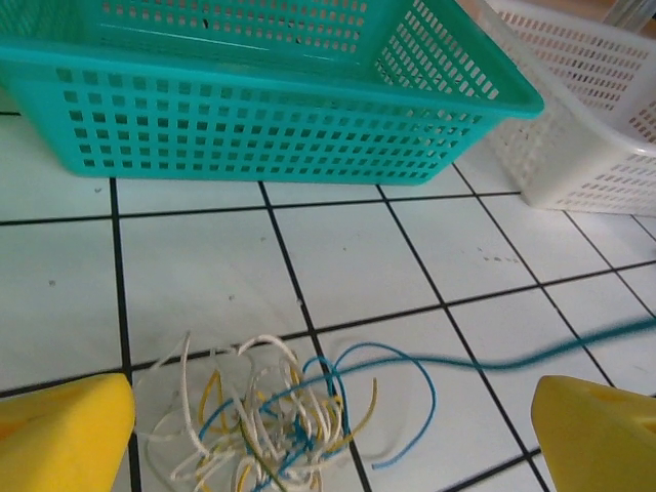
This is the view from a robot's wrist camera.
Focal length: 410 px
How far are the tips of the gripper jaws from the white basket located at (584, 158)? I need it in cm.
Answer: 31.9 centimeters
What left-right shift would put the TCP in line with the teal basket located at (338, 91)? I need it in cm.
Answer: right: 0.4 centimeters
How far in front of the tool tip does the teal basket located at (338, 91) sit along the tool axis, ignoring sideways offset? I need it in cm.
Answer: 15.9 centimeters
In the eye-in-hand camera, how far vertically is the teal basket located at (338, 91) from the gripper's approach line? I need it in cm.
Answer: up: 5.1 centimeters
